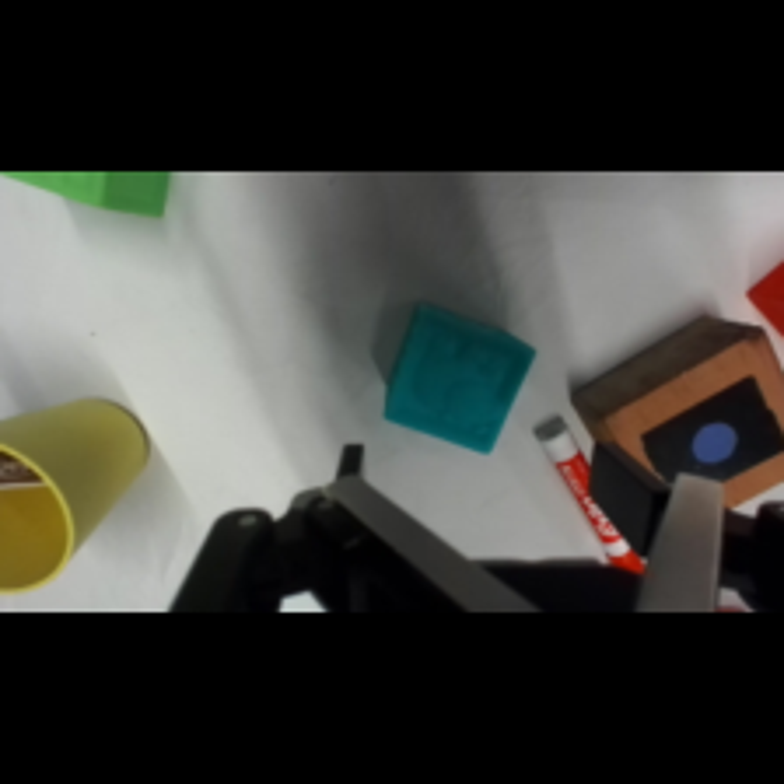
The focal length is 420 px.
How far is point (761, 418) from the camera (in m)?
0.220
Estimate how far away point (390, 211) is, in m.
0.223
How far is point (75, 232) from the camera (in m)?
0.228
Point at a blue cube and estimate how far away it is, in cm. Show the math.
Pixel: (456, 376)
Edge pixels: (396, 357), (514, 401)
Size in pixels = √((514 − 396)² + (401 − 357)²) = 126 px
Real size ≈ 6.0 cm
Depth = focal length × real size / size in pixels = 420 × 6.0 / 126 = 20.0 cm
